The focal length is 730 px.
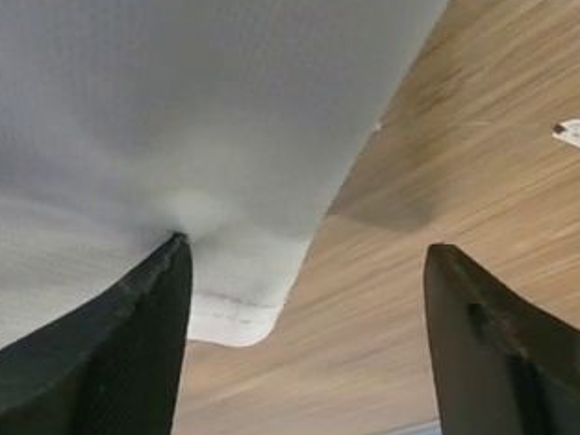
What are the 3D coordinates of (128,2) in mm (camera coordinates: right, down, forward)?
(-18, -24, 81)

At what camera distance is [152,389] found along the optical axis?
0.359ft

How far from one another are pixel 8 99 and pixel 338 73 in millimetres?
44

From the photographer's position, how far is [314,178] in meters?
0.126

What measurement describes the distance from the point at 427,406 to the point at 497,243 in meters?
0.243

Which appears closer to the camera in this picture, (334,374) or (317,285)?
(317,285)

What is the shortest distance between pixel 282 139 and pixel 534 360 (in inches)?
1.95

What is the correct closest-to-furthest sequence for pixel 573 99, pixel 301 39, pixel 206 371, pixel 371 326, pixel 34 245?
1. pixel 301 39
2. pixel 573 99
3. pixel 34 245
4. pixel 371 326
5. pixel 206 371

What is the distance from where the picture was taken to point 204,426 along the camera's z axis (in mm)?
380

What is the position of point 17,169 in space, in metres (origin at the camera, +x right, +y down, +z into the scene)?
(-0.042, -0.008, 0.113)

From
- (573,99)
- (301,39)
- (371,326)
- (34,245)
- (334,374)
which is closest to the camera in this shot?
(301,39)

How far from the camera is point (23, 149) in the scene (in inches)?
4.27

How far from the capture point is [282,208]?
136 millimetres

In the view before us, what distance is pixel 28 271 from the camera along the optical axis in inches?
5.68

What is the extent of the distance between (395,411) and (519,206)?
266 mm

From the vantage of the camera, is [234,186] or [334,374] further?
[334,374]

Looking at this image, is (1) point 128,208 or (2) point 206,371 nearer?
(1) point 128,208

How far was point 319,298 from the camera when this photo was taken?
0.196 meters

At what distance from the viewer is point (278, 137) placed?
0.111 m

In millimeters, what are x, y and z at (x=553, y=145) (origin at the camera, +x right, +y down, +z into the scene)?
(46, -13, 125)

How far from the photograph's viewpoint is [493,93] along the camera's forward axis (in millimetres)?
108

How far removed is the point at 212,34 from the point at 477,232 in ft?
0.303
